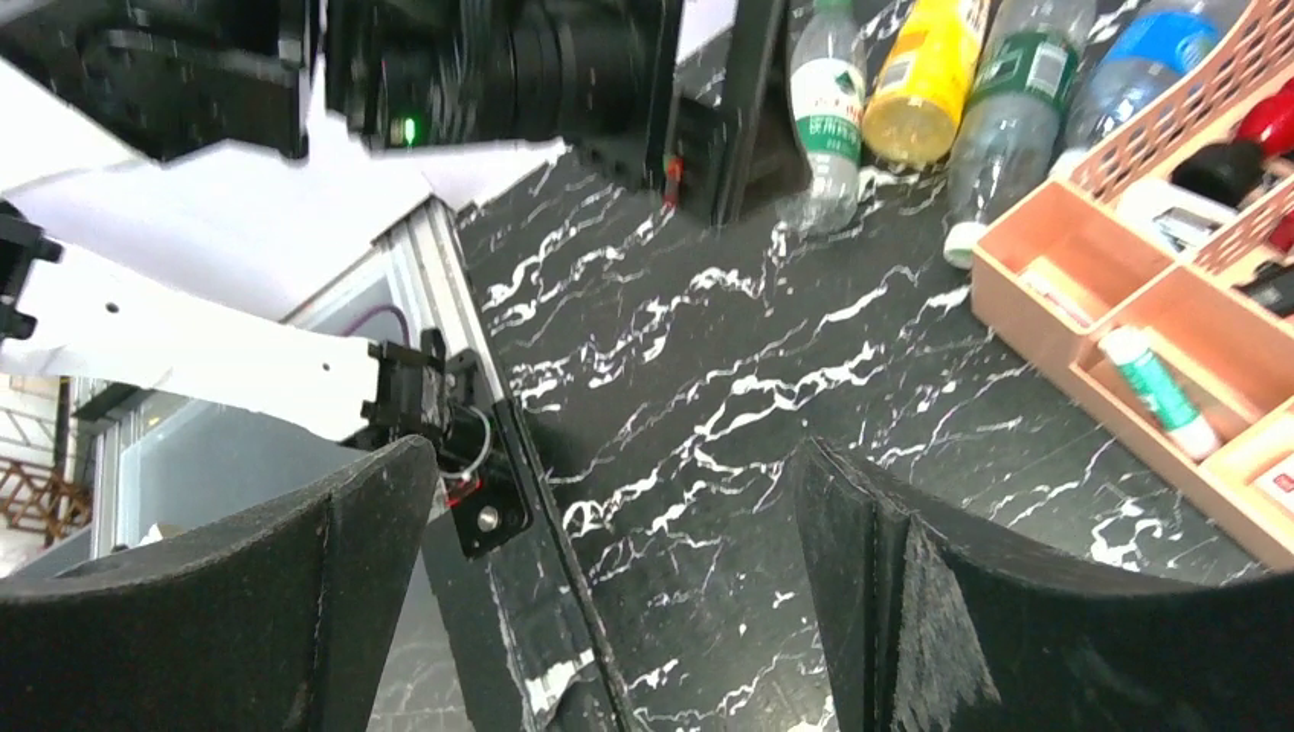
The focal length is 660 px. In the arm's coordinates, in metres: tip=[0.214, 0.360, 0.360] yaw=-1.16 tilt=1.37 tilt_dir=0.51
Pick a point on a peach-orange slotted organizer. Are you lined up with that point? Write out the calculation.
Peach-orange slotted organizer: pixel (1058, 243)
Spot straight below the gripper: (857, 610)
Gap right in the image ≈ 0.169 m
Gap up in the image ≈ 0.214 m
Image right, in the arm's axes = (cos(yaw), sin(yaw)) = (cos(-1.16), sin(-1.16)) = (0.399, -0.917)
Image up, in the arm's axes = (-sin(yaw), cos(yaw)) = (0.917, 0.399)
Move = gap right · image right + gap up · image up = 0.169 · (0.399, -0.917) + 0.214 · (0.917, 0.399) = (0.264, -0.070) m
Target = tip + move = (0.214, 0.360) + (0.264, -0.070) = (0.478, 0.290) m
Distance to move = √(0.264² + (-0.070)²) = 0.273 m
Lined up (within 0.02 m)? 0.273 ≥ 0.02, so no
